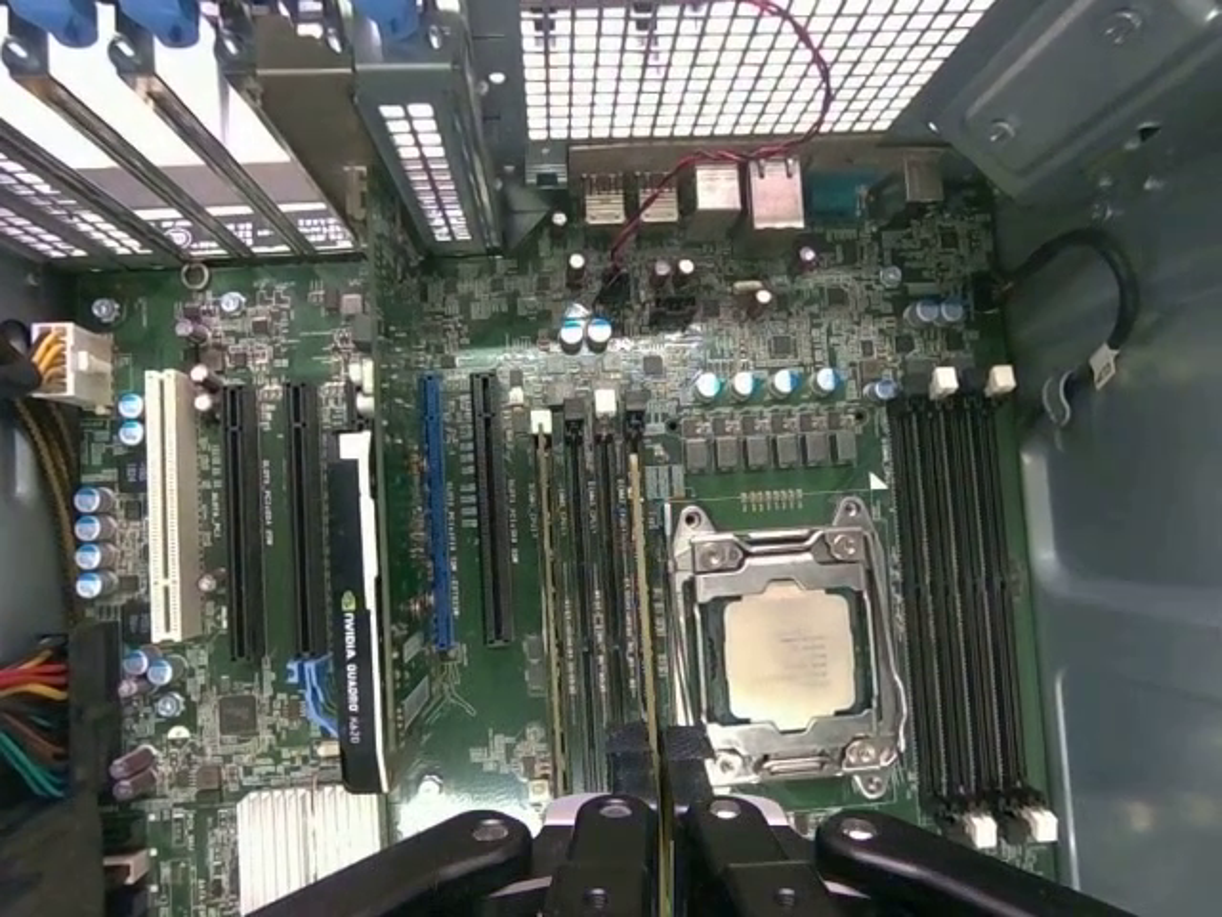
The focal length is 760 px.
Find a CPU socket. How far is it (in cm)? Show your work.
Position in the image: (783, 640)
Edges: (779, 530), (793, 778)
Size in the image = √((793 - 779)² + (778 - 530)²) = 248 px
Real size ≈ 8.3 cm
Distance from the camera = focal length × real size / size in the image = 760 × 8.3 / 248 = 25.4 cm
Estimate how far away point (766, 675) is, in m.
0.250
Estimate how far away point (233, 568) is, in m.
0.240
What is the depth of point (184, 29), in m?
0.145
